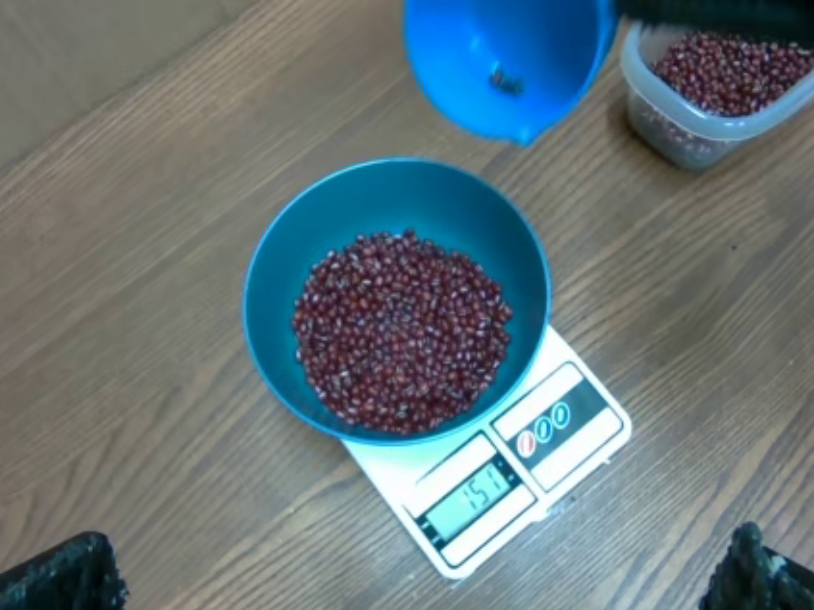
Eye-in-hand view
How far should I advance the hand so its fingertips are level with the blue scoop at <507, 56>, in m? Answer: Close to 0.227 meters.
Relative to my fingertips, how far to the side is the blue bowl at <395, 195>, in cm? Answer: Best guess: 1.9 centimeters left.
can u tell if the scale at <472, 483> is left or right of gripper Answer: It's right for the scale at <472, 483>.
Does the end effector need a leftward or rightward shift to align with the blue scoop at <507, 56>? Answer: That's right.
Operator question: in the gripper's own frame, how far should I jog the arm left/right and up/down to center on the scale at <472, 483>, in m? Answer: It's 0.029 meters right and 0.174 meters down in the gripper's frame.
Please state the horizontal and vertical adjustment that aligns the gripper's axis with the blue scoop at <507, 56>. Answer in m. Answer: Shift 0.035 meters right and 0.067 meters up.
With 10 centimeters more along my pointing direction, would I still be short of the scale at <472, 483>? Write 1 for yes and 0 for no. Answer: 1
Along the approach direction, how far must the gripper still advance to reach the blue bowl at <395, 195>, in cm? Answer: 32.1 centimeters ahead.
